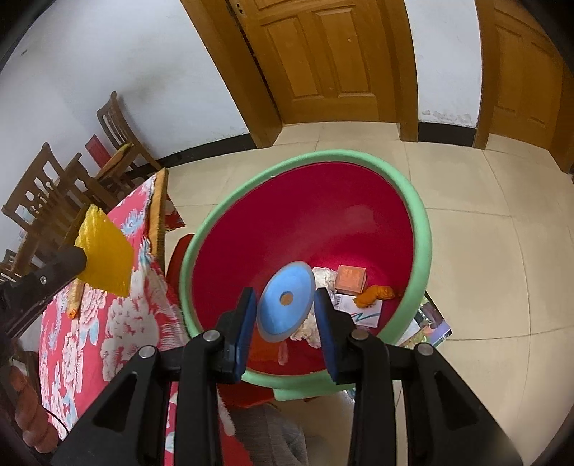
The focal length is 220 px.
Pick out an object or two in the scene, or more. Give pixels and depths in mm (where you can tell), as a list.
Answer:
- round blue disc [285,301]: 126 mm
- magazine [430,322]: 310 mm
- orange box [349,277]: 360 mm
- orange scrap [375,293]: 329 mm
- foam net [104,261]

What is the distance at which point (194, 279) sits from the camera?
0.229 metres

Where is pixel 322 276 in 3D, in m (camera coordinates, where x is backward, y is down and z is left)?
(-0.382, 0.069, -0.066)

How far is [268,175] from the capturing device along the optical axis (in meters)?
0.272

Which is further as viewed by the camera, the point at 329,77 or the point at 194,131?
the point at 194,131

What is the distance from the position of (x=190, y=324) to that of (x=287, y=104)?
1462 millimetres

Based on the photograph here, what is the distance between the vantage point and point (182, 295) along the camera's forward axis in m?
0.204

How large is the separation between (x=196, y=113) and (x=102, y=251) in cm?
145.6

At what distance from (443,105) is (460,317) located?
3.127ft

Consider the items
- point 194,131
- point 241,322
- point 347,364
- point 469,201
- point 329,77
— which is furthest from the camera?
point 194,131

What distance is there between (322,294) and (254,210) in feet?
0.659

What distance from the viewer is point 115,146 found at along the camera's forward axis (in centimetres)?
142.0

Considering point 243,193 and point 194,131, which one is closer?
point 243,193

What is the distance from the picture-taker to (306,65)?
0.998 m

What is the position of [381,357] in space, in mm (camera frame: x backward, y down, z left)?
(-63, 42, -33)

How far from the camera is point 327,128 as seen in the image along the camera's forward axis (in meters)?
1.247

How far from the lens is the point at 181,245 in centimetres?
31.5

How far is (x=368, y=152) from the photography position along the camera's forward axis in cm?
101.3
